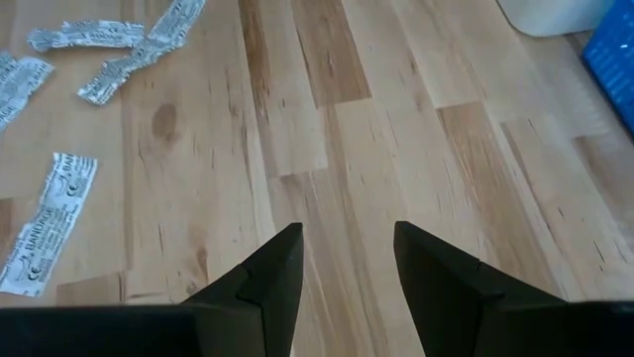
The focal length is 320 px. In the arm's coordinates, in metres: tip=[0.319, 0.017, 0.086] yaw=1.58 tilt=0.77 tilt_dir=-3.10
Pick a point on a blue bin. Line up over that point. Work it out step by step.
Blue bin: at (608, 51)
Going straight down, the gripper lands at: (345, 271)
Offset right in the picture ~ 0.196 m
Offset up in the picture ~ 0.154 m
Picture right, in the arm's axes = (cos(yaw), sin(yaw)) = (cos(1.58), sin(1.58)) = (-0.009, 1.000)
Picture up, in the arm's axes = (-sin(yaw), cos(yaw)) = (-1.000, -0.009)
Move = offset right * picture right + offset up * picture up = 0.196 * (-0.009, 1.000) + 0.154 * (-1.000, -0.009) = (-0.156, 0.195) m
New position = tip + move = (0.319, 0.017) + (-0.156, 0.195) = (0.163, 0.212) m
Distance to move = sqrt((-0.156)**2 + 0.195**2) = 0.250 m
Lined up before the move (within 0.02 m)? 0.250 >= 0.02, so no
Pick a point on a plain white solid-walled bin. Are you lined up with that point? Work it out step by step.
Plain white solid-walled bin: at (542, 18)
Going straight down, the gripper lands at: (345, 271)
Offset right in the picture ~ 0.159 m
Offset up in the picture ~ 0.190 m
Picture right, in the arm's axes = (cos(yaw), sin(yaw)) = (cos(1.58), sin(1.58)) = (-0.009, 1.000)
Picture up, in the arm's axes = (-sin(yaw), cos(yaw)) = (-1.000, -0.009)
Move = offset right * picture right + offset up * picture up = 0.159 * (-0.009, 1.000) + 0.190 * (-1.000, -0.009) = (-0.191, 0.157) m
New position = tip + move = (0.319, 0.017) + (-0.191, 0.157) = (0.128, 0.174) m
Distance to move = sqrt((-0.191)**2 + 0.157**2) = 0.247 m
Lined up (within 0.02 m)? 0.247 >= 0.02, so no
